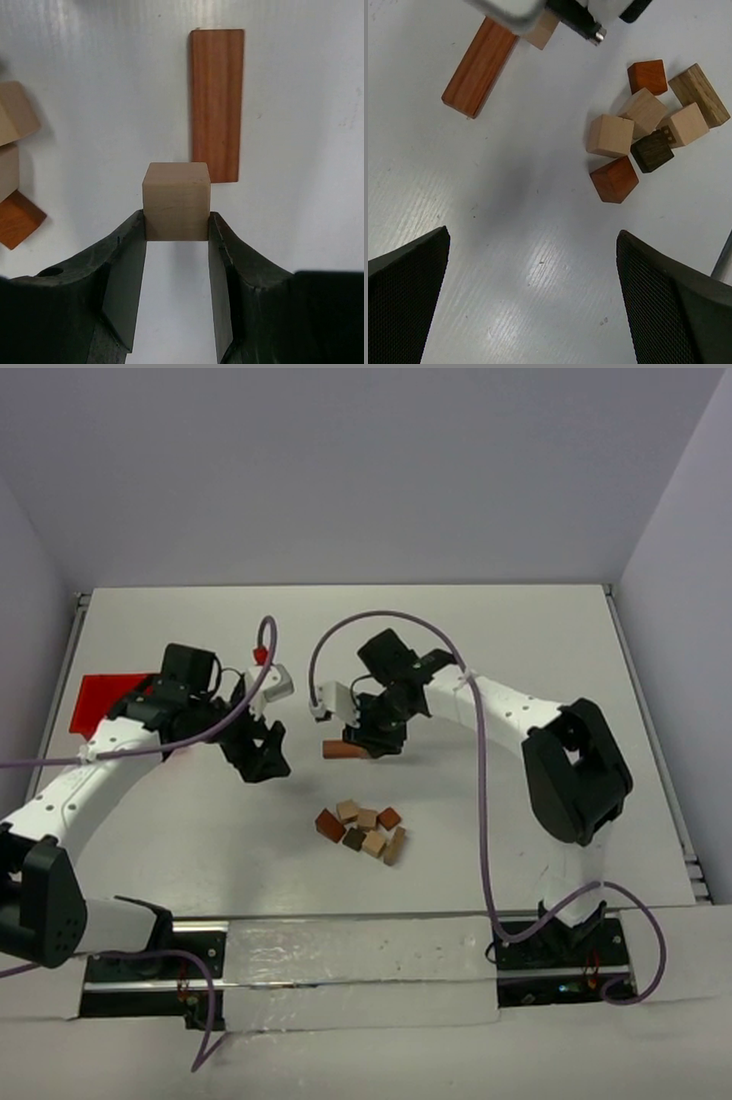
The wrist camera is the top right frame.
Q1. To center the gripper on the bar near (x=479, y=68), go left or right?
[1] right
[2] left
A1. [2] left

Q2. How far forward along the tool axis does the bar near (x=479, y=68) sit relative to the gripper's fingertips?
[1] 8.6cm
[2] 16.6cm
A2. [2] 16.6cm

